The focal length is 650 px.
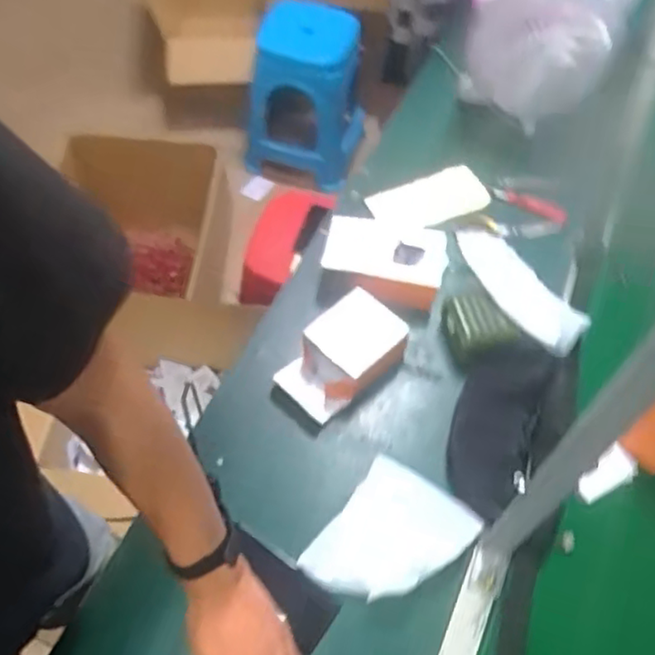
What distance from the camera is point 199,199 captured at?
1.827 meters

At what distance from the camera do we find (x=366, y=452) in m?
0.843

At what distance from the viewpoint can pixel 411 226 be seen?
3.260 feet

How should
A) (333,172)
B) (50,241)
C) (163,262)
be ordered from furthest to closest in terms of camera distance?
(333,172) → (163,262) → (50,241)

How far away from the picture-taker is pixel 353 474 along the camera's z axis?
0.821 metres

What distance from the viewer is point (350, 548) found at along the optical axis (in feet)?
2.516

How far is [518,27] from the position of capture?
3.604ft

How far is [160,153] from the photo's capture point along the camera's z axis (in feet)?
6.013

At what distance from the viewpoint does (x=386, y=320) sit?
2.887ft

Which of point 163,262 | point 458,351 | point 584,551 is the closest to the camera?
point 458,351

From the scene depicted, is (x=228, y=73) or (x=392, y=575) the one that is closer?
(x=392, y=575)

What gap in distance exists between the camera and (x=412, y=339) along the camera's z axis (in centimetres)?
93.4

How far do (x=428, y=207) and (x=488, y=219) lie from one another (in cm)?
10.2

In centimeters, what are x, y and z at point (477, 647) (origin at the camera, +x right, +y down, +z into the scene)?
(17.0, 36.3, 71.8)

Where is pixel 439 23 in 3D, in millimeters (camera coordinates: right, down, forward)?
(240, -649, 1421)

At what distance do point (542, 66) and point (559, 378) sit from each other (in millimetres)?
563

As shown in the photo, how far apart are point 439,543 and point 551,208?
23.67 inches

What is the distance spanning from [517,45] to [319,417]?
2.390 ft

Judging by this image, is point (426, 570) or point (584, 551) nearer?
point (426, 570)

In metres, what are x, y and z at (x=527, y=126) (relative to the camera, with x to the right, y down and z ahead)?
(0.362, -0.364, 1.191)

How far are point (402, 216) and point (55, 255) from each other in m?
0.719

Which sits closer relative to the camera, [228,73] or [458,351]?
[458,351]

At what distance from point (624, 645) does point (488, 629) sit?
1.933 feet
